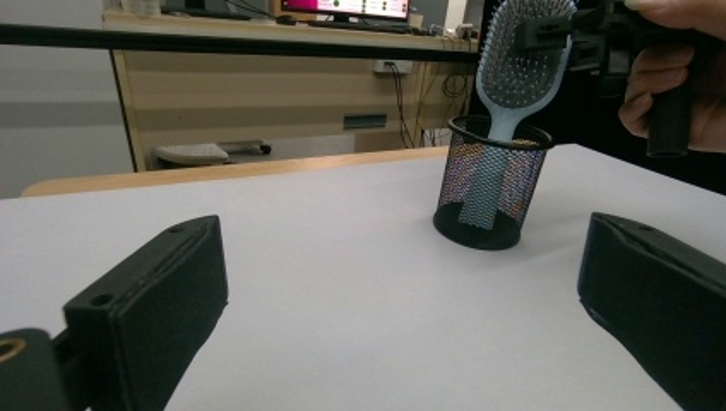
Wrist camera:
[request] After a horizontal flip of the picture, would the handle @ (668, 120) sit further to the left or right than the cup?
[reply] left
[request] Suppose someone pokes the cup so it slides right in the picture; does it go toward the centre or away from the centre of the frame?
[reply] away from the centre
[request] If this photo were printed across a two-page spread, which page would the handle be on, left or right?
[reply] right
